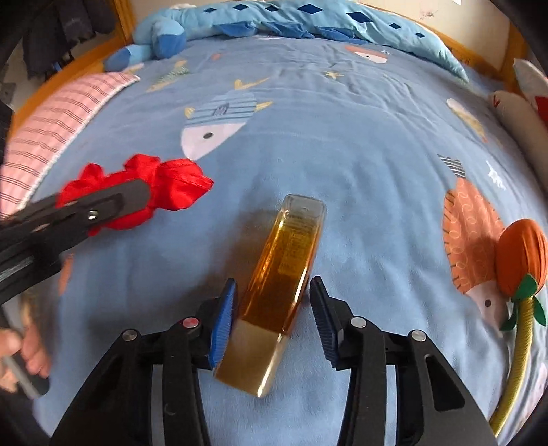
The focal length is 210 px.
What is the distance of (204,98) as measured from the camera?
273 mm

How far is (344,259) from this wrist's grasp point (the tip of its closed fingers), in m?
0.051

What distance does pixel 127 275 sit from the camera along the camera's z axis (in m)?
0.138

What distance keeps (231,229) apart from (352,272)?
0.300 ft

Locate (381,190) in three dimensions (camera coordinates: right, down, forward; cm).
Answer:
(9.4, -3.5, 16.5)

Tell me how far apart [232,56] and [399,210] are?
55.7 cm

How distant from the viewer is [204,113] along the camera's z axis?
24.2 cm

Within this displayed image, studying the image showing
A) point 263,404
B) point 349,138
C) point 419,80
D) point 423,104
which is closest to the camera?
point 263,404

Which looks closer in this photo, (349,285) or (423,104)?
(349,285)

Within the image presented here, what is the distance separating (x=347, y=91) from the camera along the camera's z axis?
10.53 inches

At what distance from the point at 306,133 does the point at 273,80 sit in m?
0.181

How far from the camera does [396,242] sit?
0.143m

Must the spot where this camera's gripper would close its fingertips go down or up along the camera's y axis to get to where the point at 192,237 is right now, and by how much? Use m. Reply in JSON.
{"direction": "up", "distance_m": 0.031}

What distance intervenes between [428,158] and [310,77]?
0.811 feet

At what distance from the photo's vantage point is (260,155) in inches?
7.41

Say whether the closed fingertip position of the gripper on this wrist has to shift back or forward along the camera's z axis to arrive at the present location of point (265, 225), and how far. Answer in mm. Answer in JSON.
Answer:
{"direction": "forward", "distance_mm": 24}

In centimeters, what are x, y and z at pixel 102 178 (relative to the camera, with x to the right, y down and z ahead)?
(-10.7, -3.2, 9.6)

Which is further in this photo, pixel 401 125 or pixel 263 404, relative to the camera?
pixel 401 125

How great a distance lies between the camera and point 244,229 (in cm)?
15.2

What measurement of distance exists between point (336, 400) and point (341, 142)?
0.729 feet

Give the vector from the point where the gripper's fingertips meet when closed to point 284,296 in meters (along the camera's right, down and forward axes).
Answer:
(0.005, -0.003, -0.025)

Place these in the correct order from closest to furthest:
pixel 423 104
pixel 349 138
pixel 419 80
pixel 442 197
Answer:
pixel 442 197 → pixel 349 138 → pixel 423 104 → pixel 419 80

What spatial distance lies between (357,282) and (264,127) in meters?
0.183

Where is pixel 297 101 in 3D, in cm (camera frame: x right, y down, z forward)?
(3.4, -17.5, 24.7)

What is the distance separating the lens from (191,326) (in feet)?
0.233

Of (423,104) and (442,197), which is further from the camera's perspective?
(423,104)

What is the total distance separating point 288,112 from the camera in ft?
0.755
